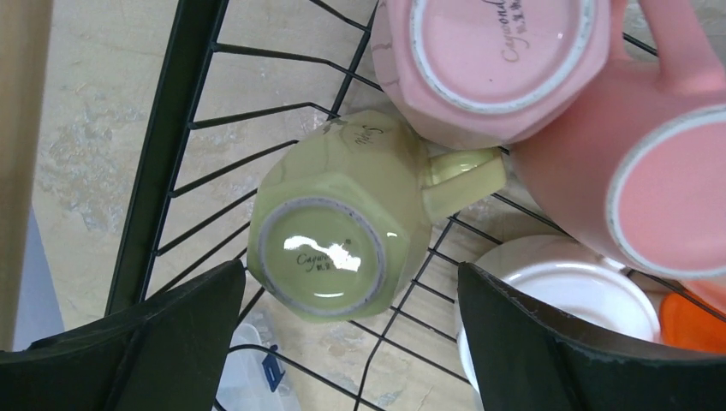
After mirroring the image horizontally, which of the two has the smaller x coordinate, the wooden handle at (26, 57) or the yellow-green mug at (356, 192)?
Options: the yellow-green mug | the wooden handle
the yellow-green mug

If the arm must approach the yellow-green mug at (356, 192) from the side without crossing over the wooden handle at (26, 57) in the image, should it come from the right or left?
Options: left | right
right

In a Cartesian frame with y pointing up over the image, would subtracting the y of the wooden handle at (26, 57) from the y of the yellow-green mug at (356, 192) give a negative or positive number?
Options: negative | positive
negative

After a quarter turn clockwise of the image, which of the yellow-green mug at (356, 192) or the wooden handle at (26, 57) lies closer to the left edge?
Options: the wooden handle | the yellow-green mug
the yellow-green mug

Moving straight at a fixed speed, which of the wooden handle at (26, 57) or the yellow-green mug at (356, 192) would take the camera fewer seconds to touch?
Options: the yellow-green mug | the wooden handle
the wooden handle

